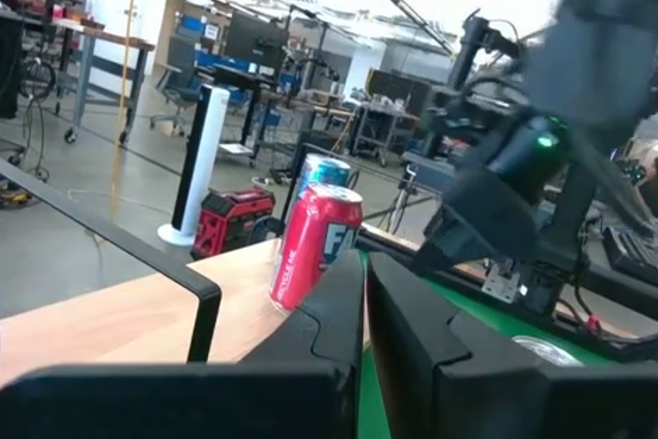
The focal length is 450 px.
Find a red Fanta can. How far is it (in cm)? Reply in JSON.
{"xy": [327, 213], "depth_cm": 41.9}
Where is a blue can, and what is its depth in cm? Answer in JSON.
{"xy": [327, 171], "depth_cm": 47.6}
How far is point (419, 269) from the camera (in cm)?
35.2
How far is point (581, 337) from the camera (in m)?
0.66
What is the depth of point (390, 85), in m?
4.78
